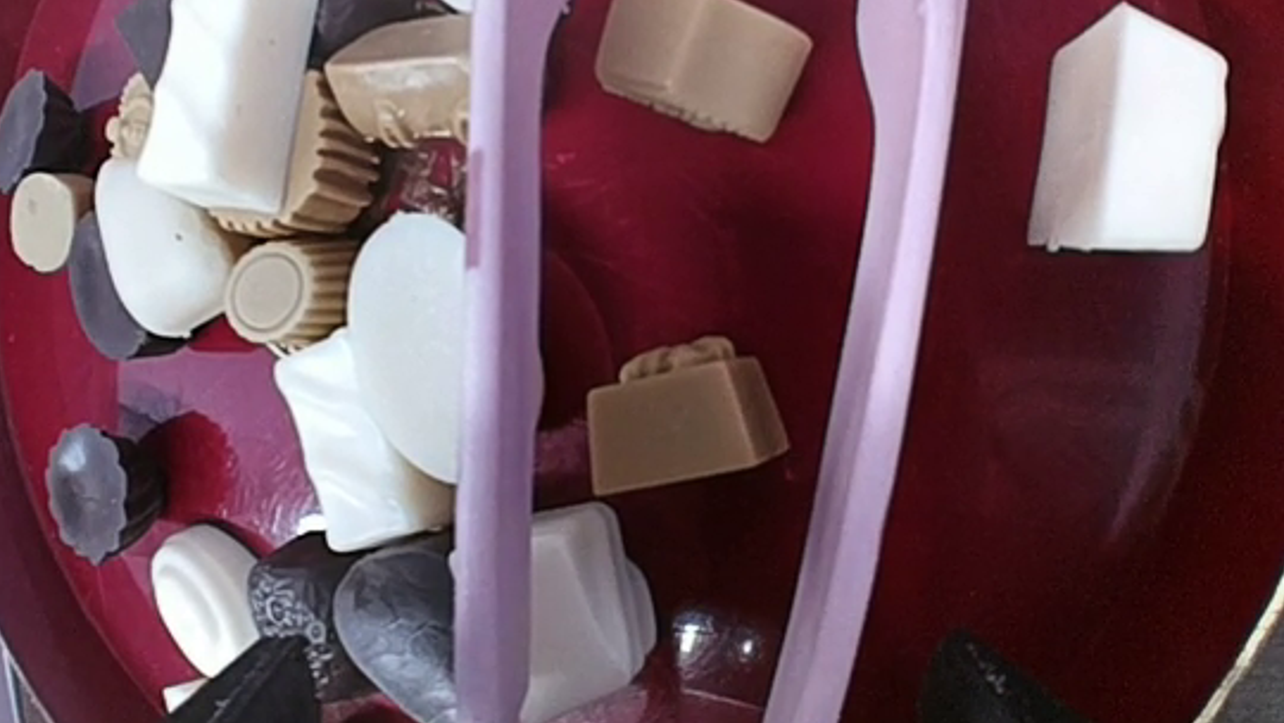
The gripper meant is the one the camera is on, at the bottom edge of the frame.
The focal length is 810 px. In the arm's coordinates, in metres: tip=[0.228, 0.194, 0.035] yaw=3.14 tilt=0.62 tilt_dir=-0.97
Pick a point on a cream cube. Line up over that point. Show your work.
Cream cube: pixel (1137, 89)
Spot straight below the gripper: (623, 678)
Gap right in the image: about 0.063 m
Gap up in the image: about 0.069 m
Image right, in the arm's axes = (cos(yaw), sin(yaw)) = (cos(3.14), sin(3.14)) = (-1.000, 0.002)
Image up, in the arm's axes = (-sin(yaw), cos(yaw)) = (-0.002, -1.000)
Move = gap right * image right + gap up * image up = 0.063 * (-1.000, 0.002) + 0.069 * (-0.002, -1.000) = (-0.063, -0.069) m
New position = tip + move = (0.228, 0.194) + (-0.063, -0.069) = (0.165, 0.125) m
Distance to move = sqrt((-0.063)^2 + (-0.069)^2) = 0.093 m
Lined up before moving (within 0.02 m)? 0.093 >= 0.02, so no
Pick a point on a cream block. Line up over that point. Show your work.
Cream block: pixel (217, 148)
Spot straight below the gripper: (623, 678)
Gap right in the image: about -0.055 m
Gap up in the image: about 0.073 m
Image right, in the arm's axes = (cos(yaw), sin(yaw)) = (cos(3.14), sin(3.14)) = (-1.000, 0.002)
Image up, in the arm's axes = (-sin(yaw), cos(yaw)) = (-0.002, -1.000)
Move = gap right * image right + gap up * image up = -0.055 * (-1.000, 0.002) + 0.073 * (-0.002, -1.000) = (0.055, -0.073) m
New position = tip + move = (0.228, 0.194) + (0.055, -0.073) = (0.283, 0.121) m
Distance to move = sqrt(0.055^2 + (-0.073)^2) = 0.091 m
Lined up before moving (within 0.02 m)? 0.091 >= 0.02, so no
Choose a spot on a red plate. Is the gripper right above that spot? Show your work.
Red plate: pixel (1116, 469)
Spot straight below the gripper: (623, 678)
Gap right in the image: about 0.065 m
Gap up in the image: about 0.024 m
Image right, in the arm's axes = (cos(yaw), sin(yaw)) = (cos(3.14), sin(3.14)) = (-1.000, 0.002)
Image up, in the arm's axes = (-sin(yaw), cos(yaw)) = (-0.002, -1.000)
Move = gap right * image right + gap up * image up = 0.065 * (-1.000, 0.002) + 0.024 * (-0.002, -1.000) = (-0.065, -0.024) m
New position = tip + move = (0.228, 0.194) + (-0.065, -0.024) = (0.163, 0.170) m
Distance to move = sqrt((-0.065)^2 + (-0.024)^2) = 0.069 m
Lined up (within 0.02 m)? 0.069 >= 0.02, so no
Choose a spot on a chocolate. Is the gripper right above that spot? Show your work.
Chocolate: pixel (43, 131)
Spot straight below the gripper: (623, 678)
Gap right in the image: about -0.136 m
Gap up in the image: about 0.090 m
Image right, in the arm's axes = (cos(yaw), sin(yaw)) = (cos(3.14), sin(3.14)) = (-1.000, 0.002)
Image up, in the arm's axes = (-sin(yaw), cos(yaw)) = (-0.002, -1.000)
Move = gap right * image right + gap up * image up = -0.136 * (-1.000, 0.002) + 0.090 * (-0.002, -1.000) = (0.136, -0.090) m
New position = tip + move = (0.228, 0.194) + (0.136, -0.090) = (0.364, 0.104) m
Distance to move = sqrt(0.136^2 + (-0.090)^2) = 0.163 m
Lined up (within 0.02 m)? 0.163 >= 0.02, so no
